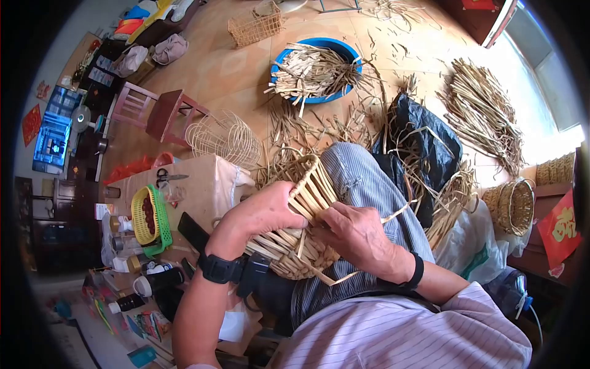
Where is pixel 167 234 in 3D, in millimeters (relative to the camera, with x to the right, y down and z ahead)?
(-460, 159, 526)

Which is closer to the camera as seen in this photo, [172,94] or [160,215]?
[160,215]

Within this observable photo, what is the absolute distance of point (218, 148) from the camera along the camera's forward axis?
92.1 cm

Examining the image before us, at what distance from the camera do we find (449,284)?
0.773 ft

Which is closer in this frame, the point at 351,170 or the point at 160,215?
the point at 351,170

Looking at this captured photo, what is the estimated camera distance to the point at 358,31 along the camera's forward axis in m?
0.885

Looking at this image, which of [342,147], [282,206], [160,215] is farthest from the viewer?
[160,215]

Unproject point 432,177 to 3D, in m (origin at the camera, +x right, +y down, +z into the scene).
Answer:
(0.593, -0.050, 0.689)

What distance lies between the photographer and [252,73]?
1037 millimetres

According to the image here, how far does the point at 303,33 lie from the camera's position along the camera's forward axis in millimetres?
984

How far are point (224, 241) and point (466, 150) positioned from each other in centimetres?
113.7

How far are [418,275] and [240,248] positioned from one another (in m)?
0.287

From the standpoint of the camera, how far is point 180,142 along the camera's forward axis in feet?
3.552

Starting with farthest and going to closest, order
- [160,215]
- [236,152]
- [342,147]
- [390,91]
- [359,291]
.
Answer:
[390,91]
[236,152]
[160,215]
[342,147]
[359,291]

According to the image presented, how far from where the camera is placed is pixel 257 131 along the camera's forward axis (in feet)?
3.213

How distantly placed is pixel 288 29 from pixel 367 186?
1.323m

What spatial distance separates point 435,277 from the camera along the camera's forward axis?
241 mm

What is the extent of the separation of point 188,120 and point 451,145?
141.7 cm

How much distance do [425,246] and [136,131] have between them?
2.181m

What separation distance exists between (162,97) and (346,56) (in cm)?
110.4

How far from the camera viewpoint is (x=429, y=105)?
2.523 feet

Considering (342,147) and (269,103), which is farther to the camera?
(269,103)

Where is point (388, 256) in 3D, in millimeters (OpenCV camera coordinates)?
(137, 105, 256)
